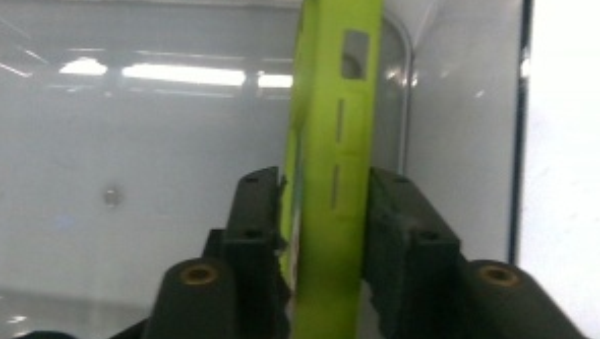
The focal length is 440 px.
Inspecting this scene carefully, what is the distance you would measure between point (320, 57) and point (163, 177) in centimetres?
10.6

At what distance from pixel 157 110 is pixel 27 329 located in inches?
4.13

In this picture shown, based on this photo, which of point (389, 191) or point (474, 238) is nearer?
point (389, 191)

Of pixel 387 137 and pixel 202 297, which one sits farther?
pixel 387 137

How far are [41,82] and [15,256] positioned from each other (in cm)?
7.4

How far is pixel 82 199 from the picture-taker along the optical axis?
176 mm

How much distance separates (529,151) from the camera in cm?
16.9

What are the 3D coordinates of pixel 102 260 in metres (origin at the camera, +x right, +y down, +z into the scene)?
(-0.080, 0.037, 0.174)

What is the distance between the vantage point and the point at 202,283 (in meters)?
0.069

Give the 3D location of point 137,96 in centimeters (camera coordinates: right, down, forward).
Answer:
(-6.7, -3.0, 17.8)

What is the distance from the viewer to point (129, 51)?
0.180 meters

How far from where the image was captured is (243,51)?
0.583 ft

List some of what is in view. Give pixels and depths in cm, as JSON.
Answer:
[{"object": "lime-green phone case", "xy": [336, 61], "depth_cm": 9.1}]

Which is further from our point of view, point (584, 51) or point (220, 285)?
point (584, 51)

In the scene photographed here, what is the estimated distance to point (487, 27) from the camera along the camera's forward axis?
17.4 cm

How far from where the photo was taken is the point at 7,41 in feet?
0.601

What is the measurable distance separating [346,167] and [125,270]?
0.121 metres

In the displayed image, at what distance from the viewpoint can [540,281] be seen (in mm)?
165
